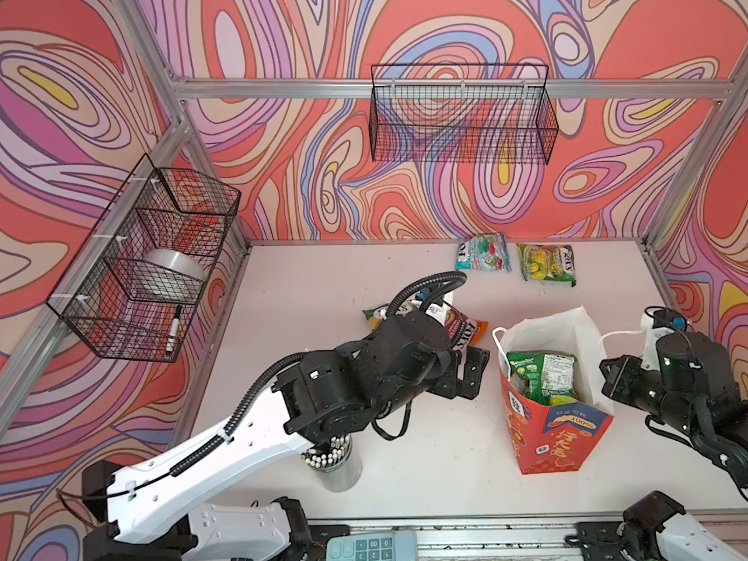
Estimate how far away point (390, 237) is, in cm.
127.0
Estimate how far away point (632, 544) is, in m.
0.67
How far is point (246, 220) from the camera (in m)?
1.21
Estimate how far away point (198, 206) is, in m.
1.01
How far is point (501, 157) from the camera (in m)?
1.09
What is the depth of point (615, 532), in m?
0.76
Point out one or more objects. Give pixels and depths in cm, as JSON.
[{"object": "white tape roll", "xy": [164, 274], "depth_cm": 71.1}, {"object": "teal mint snack bag", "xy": [488, 252], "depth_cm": 117.1}, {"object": "yellow green lemon snack bag", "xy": [539, 262], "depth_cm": 114.6}]
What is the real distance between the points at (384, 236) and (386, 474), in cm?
67.3
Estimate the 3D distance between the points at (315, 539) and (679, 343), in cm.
66.4
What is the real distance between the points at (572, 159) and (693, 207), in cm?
33.7
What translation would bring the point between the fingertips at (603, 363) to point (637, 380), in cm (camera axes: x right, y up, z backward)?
0.2, -0.4, 11.0
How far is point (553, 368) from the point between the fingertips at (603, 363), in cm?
11.7
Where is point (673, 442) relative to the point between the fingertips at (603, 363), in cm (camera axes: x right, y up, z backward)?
1.7, -6.5, 17.1
